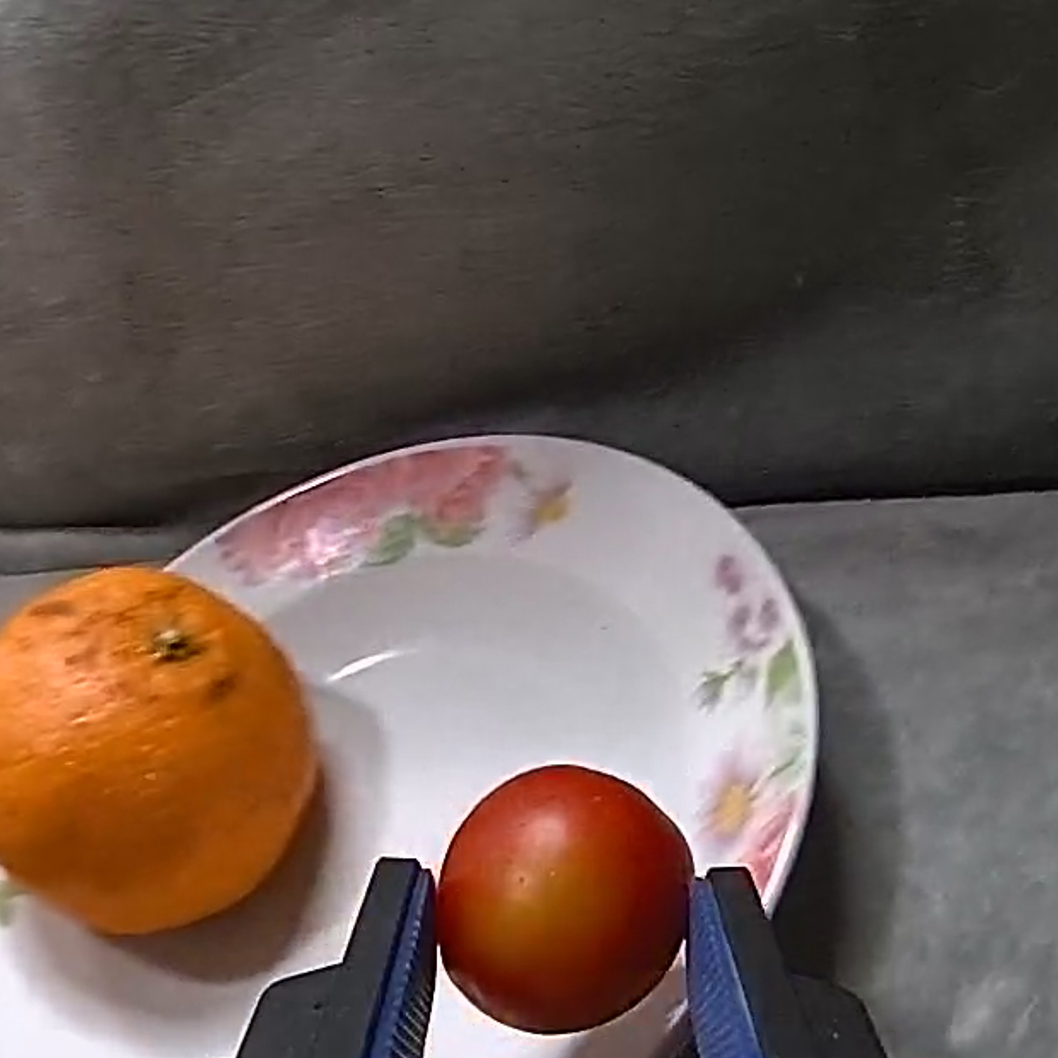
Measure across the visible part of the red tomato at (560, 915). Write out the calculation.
Physical size ~ 3.2 cm
Endpoints: (550, 1031), (575, 766)
Size in the image = sqrt((575 - 550)**2 + (1031 - 766)**2) = 266 px
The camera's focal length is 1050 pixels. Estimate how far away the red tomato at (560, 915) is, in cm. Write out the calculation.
Distance = focal length * physical size / size in the image = 1050 * 3.2 / 266 = 12.6 cm
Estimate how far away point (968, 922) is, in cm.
16.0
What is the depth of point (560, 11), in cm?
16.6
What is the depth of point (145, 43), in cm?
18.0
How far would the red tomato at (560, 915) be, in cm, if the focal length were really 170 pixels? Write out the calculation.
Distance = focal length * physical size / size in the image = 170 * 3.2 / 266 = 2.0 cm
